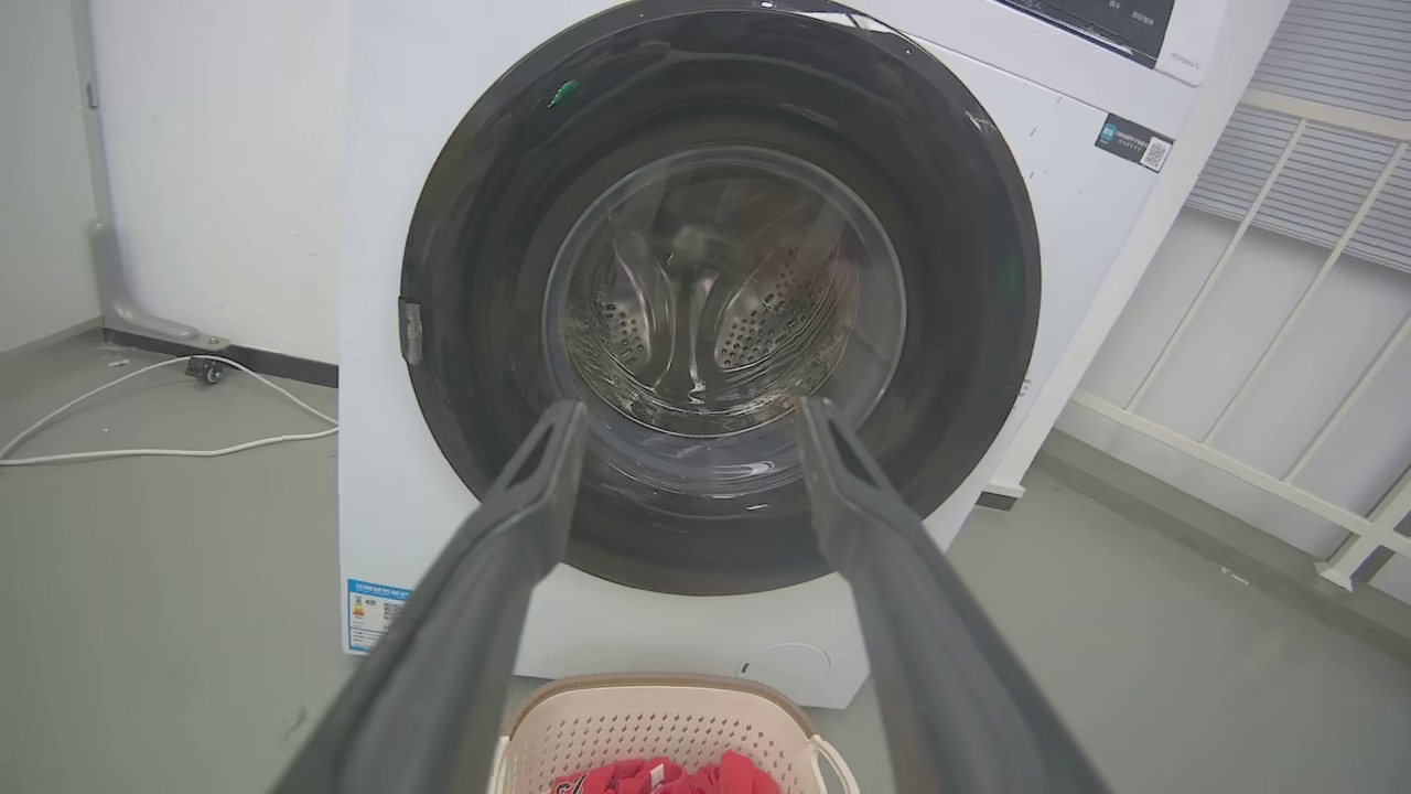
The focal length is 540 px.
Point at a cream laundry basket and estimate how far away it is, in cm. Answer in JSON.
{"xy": [595, 720], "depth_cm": 52.6}
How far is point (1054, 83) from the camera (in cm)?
38.9
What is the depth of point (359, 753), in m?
0.050
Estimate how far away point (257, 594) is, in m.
0.653
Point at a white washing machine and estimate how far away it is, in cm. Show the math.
Pixel: (718, 205)
Opposite edges: (341, 353), (1061, 353)
Apparent size = 1061 - 341 = 720 px
Real size ≈ 61.7 cm
Distance from the camera = focal length · real size / apparent size = 540 · 61.7 / 720 = 46.3 cm
